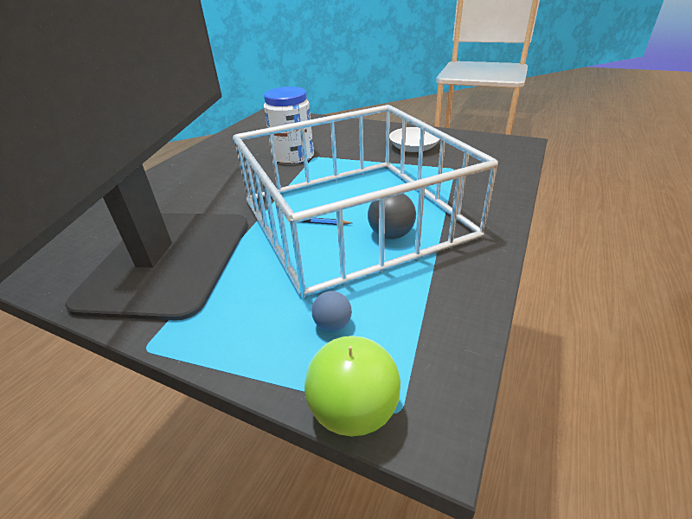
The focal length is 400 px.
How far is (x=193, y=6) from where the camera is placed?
1.920ft

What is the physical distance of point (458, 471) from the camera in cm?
31.2

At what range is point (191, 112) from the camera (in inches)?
23.17

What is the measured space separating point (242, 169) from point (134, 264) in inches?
8.46

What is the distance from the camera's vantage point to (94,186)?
40.1 centimetres

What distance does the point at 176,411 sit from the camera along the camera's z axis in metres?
1.129

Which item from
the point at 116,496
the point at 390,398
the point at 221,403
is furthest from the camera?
the point at 116,496

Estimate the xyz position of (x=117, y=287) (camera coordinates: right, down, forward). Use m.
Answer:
(-0.281, 0.035, 0.492)

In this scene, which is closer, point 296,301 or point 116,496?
point 296,301

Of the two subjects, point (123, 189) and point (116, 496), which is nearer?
point (123, 189)

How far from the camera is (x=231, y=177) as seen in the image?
749 mm

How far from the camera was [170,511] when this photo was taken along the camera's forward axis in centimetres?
92.4

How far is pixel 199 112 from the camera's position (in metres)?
0.613

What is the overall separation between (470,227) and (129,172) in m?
0.438

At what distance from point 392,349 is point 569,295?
1262mm

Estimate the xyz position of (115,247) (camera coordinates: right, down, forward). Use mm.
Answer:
(-323, -16, 562)

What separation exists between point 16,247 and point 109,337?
6.12 inches

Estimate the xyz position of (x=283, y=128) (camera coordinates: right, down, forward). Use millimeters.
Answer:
(-97, -203, 620)

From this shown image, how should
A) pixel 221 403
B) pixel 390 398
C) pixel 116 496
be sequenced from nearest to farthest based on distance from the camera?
pixel 390 398 → pixel 221 403 → pixel 116 496

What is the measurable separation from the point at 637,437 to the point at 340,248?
1036 mm

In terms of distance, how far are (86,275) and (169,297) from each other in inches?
5.89

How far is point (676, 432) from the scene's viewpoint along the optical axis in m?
1.018

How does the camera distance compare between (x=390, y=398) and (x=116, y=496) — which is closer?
(x=390, y=398)
